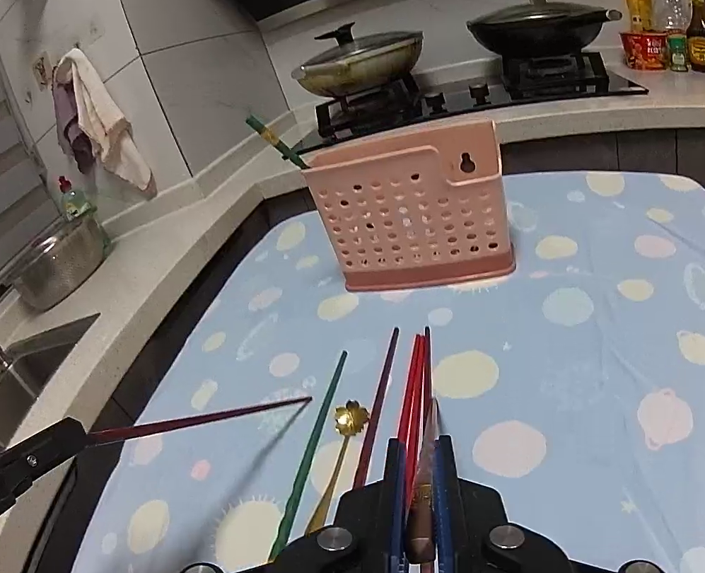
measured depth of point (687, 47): 0.76m
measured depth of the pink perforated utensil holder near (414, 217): 0.41m
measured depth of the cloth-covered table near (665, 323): 0.29m
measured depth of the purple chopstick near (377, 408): 0.33m
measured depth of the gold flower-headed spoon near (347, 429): 0.31m
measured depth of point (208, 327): 0.53m
